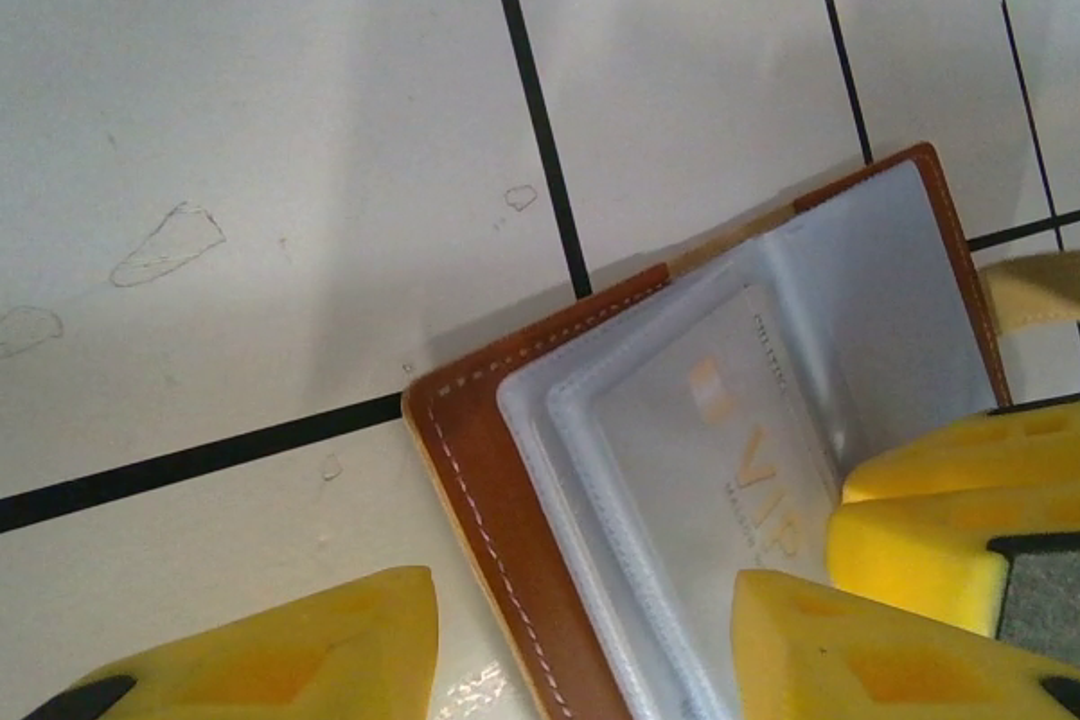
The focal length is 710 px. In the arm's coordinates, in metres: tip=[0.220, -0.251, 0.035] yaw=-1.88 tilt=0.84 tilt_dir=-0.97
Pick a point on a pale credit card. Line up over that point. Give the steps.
Pale credit card: at (728, 431)
Where the gripper would land: (508, 583)
Error right in the image ≈ 0.040 m
Error up in the image ≈ 0.024 m
Image right, in the arm's axes = (cos(yaw), sin(yaw)) = (cos(-1.88), sin(-1.88)) = (-0.304, -0.953)
Image up, in the arm's axes = (-sin(yaw), cos(yaw)) = (0.953, -0.304)
Move = error right * image right + error up * image up = 0.040 * (-0.304, -0.953) + 0.024 * (0.953, -0.304) = (0.011, -0.045) m
Target = tip + move = (0.220, -0.251) + (0.011, -0.045) = (0.231, -0.296) m
Distance to move = sqrt(0.011^2 + (-0.045)^2) = 0.046 m
Lined up before the move (within 0.02 m)? 0.046 >= 0.02, so no
